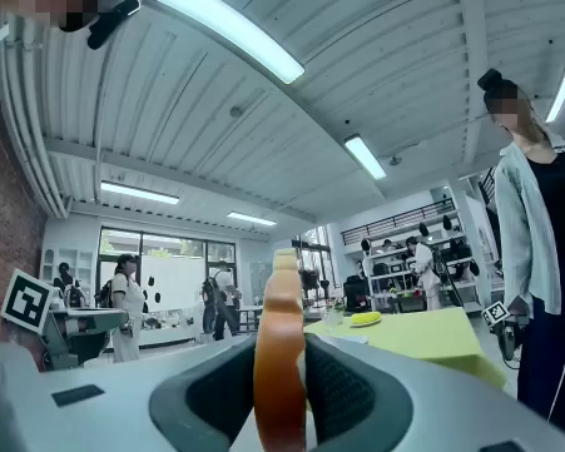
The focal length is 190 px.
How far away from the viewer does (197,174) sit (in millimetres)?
2877

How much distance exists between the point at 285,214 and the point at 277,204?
33.9cm

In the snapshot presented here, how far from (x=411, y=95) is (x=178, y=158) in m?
3.133

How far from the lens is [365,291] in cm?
371.5

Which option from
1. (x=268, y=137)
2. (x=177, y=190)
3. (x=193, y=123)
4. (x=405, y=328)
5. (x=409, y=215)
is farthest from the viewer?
(x=409, y=215)

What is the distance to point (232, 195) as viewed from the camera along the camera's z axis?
131.85 inches

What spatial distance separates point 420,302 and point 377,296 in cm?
83.6

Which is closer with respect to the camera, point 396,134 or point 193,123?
point 193,123

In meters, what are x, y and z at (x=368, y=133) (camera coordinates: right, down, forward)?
(1.190, -1.303, 2.370)

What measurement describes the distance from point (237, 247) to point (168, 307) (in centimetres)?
238.4

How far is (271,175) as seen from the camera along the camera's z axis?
316.5cm

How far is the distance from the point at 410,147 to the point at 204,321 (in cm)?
409.7

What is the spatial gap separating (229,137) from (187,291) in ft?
12.510

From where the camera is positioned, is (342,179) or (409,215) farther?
(409,215)

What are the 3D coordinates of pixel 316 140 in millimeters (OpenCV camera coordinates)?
(461, -1176, 2475)

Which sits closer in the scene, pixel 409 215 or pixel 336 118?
pixel 336 118

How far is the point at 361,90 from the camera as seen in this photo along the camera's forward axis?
5.759ft

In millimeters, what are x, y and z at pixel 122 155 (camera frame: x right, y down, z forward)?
(-2250, -1033, 2131)

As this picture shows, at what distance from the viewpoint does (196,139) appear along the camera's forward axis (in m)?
2.210

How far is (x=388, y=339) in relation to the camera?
56.0cm

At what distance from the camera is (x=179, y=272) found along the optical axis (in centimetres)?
426.7

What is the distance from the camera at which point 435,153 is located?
8.928 ft

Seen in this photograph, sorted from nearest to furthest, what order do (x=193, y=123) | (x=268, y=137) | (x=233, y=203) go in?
1. (x=193, y=123)
2. (x=268, y=137)
3. (x=233, y=203)
